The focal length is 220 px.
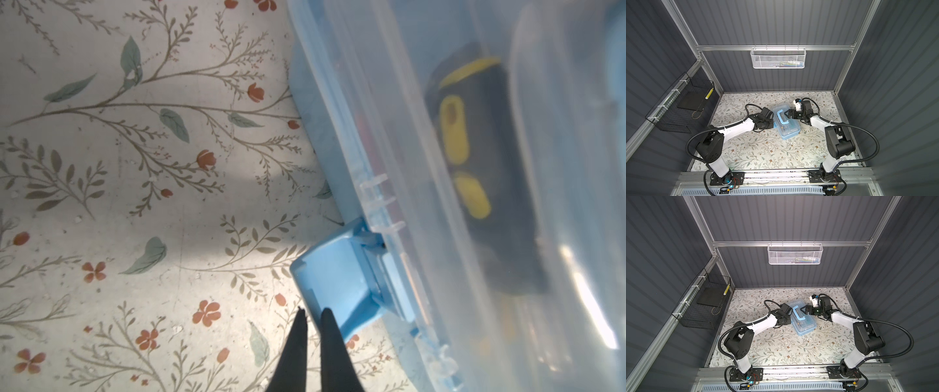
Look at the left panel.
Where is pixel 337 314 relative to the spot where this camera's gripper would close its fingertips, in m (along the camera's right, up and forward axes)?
(0.013, -0.006, 0.019)

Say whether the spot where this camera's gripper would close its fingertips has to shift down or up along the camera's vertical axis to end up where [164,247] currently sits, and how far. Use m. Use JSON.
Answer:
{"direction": "up", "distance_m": 0.020}

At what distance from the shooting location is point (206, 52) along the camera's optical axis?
142 mm

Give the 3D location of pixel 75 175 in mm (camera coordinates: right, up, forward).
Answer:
(-139, 11, 128)

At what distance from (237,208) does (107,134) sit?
3.32 inches

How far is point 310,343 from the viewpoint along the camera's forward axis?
0.530ft

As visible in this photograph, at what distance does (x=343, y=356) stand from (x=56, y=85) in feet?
0.64

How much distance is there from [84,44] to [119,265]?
0.12m

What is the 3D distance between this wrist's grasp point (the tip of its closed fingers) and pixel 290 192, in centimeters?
8.3

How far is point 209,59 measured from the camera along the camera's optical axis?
14.3 centimetres

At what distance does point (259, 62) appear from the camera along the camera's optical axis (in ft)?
0.49

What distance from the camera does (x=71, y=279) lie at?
128 millimetres

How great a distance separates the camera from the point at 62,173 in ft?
0.41

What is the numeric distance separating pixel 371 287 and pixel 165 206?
0.13m

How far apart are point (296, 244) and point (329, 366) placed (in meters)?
0.10

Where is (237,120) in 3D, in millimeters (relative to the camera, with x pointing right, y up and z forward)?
(-51, 47, 147)

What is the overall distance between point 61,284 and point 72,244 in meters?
0.02

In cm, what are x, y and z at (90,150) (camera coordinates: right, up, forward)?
(-13.1, 2.5, 12.9)

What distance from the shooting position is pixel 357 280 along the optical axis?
0.12 m

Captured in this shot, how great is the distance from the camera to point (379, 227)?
0.08 m

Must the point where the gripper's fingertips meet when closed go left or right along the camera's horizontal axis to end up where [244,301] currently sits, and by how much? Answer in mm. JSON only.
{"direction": "left", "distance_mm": 46}

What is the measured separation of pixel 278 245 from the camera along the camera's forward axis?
155 mm
